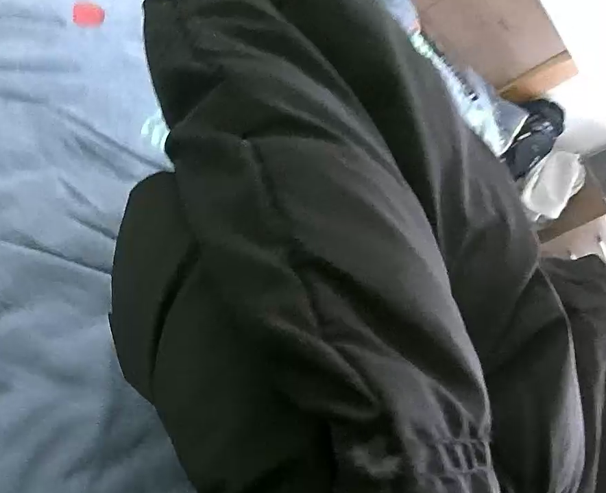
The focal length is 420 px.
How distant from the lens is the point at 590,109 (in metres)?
1.495

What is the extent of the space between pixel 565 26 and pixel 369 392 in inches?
69.88

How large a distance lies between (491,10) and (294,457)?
1.623 metres

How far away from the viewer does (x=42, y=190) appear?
246 millimetres

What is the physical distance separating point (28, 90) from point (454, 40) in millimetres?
1468

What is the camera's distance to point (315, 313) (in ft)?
0.230

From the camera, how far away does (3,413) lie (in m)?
0.168

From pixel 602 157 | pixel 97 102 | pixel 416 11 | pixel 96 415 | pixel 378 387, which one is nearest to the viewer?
pixel 378 387

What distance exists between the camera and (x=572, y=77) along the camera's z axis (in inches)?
55.02

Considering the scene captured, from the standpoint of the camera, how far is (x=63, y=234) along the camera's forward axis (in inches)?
9.47

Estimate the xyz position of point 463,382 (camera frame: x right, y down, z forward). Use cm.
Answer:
(2.9, 2.5, 7.1)

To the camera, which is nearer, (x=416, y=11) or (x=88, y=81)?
(x=88, y=81)

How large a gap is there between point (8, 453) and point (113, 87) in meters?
0.298

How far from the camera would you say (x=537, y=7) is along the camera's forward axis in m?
1.196

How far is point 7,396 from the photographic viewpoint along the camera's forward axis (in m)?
0.174

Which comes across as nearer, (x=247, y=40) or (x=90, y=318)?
(x=247, y=40)

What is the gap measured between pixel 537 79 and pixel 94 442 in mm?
1794

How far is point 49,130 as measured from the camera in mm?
267

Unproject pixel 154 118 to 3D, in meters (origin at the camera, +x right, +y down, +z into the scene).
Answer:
(-0.134, -0.116, 0.350)

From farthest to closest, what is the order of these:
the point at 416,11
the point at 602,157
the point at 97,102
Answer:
the point at 602,157 → the point at 416,11 → the point at 97,102

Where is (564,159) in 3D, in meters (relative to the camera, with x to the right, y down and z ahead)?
(1.148, -0.429, 1.593)

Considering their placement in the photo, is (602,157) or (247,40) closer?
(247,40)

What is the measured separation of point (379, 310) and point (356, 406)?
0.056 feet
